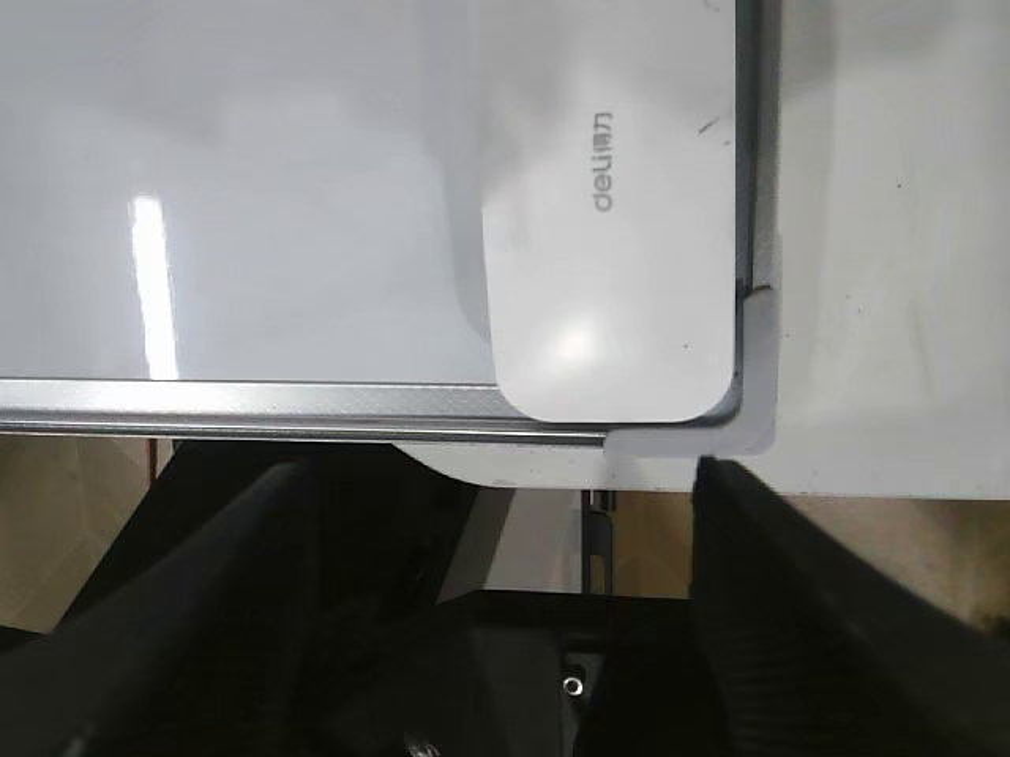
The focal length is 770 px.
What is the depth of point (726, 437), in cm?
21.7
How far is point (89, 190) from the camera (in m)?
0.239
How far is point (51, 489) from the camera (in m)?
1.177
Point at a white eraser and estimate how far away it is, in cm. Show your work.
Position in the image: (616, 221)
Opposite edges: (482, 212), (734, 212)
Size in the image = 734 − 482 = 252 px
True size ≈ 6.0 cm
Distance from the camera = focal length × true size / size in the image = 770 × 6.0 / 252 = 18.3 cm
